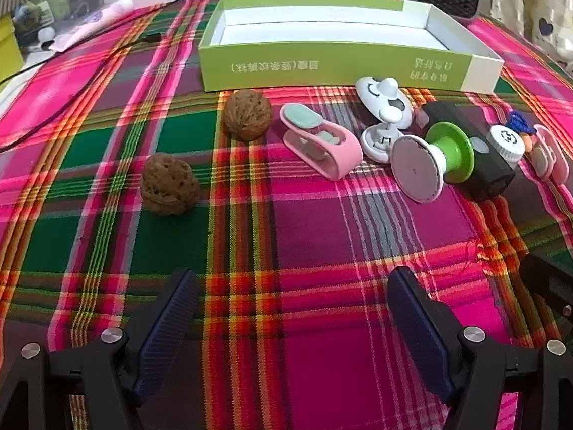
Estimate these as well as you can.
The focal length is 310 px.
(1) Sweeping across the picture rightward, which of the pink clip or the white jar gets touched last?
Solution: The white jar
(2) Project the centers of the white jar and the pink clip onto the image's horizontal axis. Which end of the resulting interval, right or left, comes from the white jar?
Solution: Right
